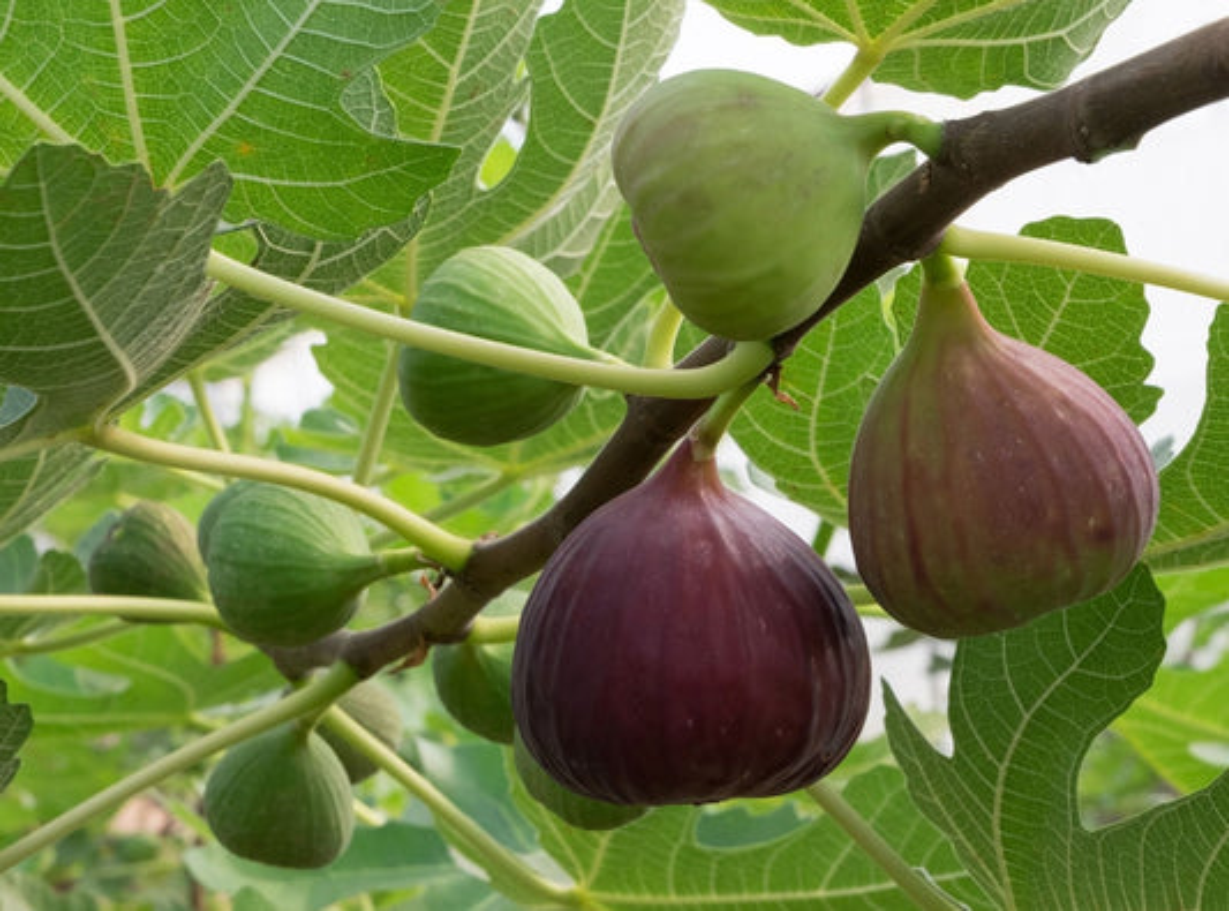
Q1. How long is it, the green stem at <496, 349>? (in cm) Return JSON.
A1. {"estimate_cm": 8.9}

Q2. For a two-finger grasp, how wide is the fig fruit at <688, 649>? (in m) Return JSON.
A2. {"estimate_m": 0.054}

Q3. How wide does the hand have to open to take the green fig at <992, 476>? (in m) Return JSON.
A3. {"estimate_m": 0.045}

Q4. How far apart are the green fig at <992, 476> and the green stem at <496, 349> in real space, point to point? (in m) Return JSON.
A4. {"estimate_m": 0.085}

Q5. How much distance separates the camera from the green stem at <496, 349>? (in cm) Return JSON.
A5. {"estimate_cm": 41.8}

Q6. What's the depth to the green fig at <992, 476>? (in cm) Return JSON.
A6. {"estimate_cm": 38.4}

